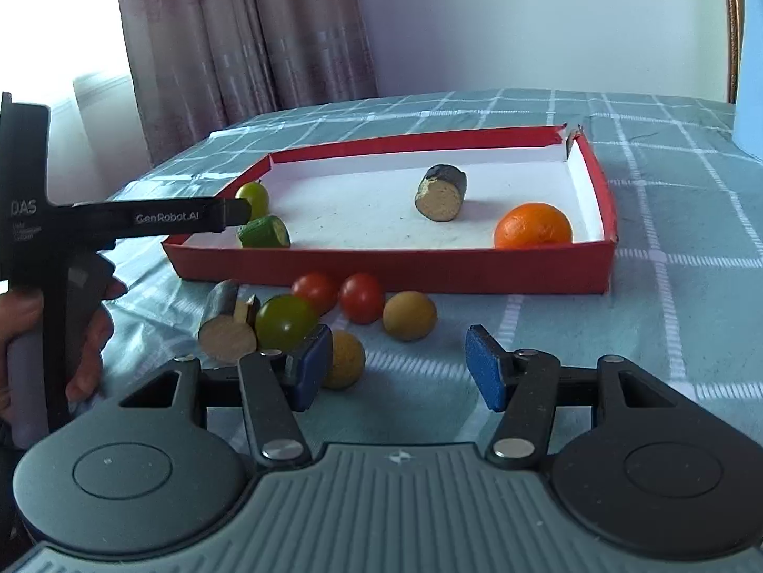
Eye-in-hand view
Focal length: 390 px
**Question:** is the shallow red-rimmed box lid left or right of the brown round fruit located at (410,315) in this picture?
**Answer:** right

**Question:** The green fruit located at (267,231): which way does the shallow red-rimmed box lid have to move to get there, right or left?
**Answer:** left

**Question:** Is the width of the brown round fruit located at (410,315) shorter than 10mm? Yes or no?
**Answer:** no

